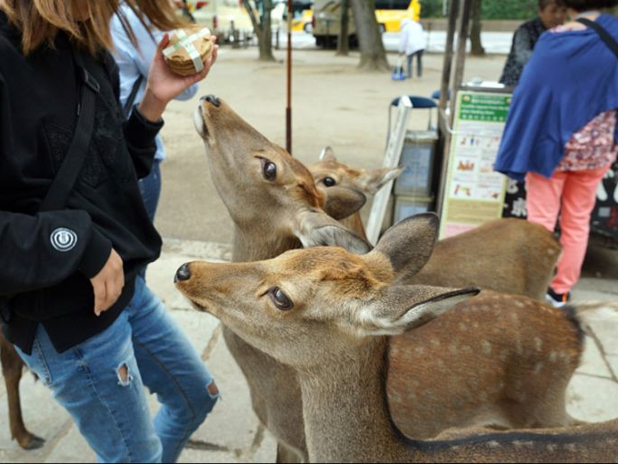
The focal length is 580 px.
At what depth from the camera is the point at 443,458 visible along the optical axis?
74.6 inches

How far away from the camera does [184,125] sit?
10.2m

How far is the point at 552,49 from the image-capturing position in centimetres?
393

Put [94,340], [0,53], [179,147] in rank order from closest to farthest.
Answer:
1. [0,53]
2. [94,340]
3. [179,147]

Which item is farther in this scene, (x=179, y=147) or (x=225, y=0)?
(x=179, y=147)

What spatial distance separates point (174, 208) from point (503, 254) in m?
4.02

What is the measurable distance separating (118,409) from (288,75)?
114 centimetres

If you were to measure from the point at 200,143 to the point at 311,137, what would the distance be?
177cm

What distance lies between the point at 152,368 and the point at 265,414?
641 millimetres

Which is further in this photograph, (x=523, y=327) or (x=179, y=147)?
(x=179, y=147)

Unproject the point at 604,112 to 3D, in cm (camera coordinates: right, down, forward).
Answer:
(196, -79, 398)

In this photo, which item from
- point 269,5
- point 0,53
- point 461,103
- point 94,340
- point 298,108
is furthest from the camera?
point 298,108

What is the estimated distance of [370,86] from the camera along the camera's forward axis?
16.2 meters

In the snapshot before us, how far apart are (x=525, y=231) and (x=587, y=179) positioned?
77 cm

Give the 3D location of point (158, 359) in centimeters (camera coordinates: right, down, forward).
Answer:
(-56, 48, 215)

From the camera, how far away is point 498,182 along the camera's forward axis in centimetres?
512

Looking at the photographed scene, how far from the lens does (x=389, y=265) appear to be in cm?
193

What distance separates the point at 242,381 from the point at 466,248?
1615mm

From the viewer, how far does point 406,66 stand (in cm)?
1962

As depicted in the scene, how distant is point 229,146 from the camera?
2.51m

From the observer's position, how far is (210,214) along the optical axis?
647cm

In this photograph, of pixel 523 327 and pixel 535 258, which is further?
pixel 535 258

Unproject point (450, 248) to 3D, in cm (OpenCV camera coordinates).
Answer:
(86, 10, 360)
